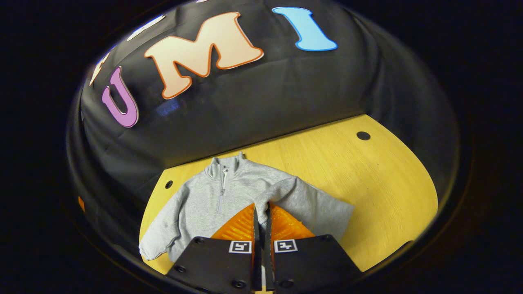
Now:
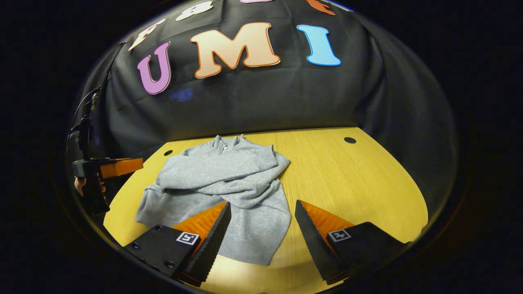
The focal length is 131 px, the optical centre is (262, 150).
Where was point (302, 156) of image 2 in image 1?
[315, 170]
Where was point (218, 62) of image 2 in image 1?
[185, 73]
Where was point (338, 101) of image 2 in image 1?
[343, 90]
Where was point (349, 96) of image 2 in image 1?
[353, 82]
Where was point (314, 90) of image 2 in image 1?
[314, 83]
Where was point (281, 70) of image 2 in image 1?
[268, 64]
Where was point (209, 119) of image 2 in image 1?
[199, 140]
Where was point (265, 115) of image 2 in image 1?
[262, 123]
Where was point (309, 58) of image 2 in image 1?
[298, 44]
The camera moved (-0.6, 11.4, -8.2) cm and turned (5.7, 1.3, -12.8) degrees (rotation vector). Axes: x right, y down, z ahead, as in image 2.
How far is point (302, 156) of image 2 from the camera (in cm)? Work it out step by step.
Match in image 1: (315, 170)
Lens distortion: too large to triangulate
Depth ~ 42.4 cm
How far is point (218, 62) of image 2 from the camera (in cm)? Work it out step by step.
Match in image 1: (185, 73)
Lens distortion: too large to triangulate
Depth ~ 41.2 cm
